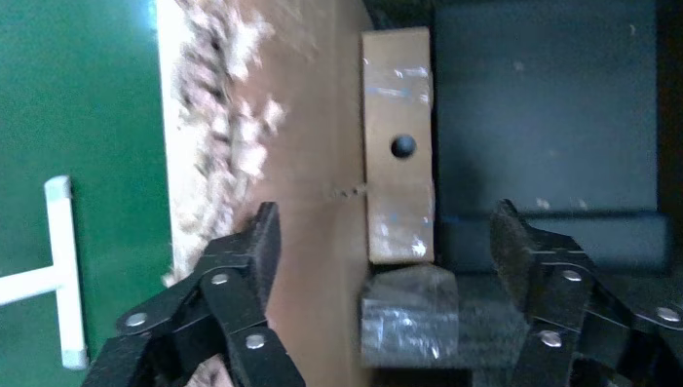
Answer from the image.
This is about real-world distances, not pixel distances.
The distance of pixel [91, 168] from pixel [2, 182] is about 95 mm.
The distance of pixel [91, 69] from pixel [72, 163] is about 86 mm.
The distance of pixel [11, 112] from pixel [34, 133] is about 29 mm.
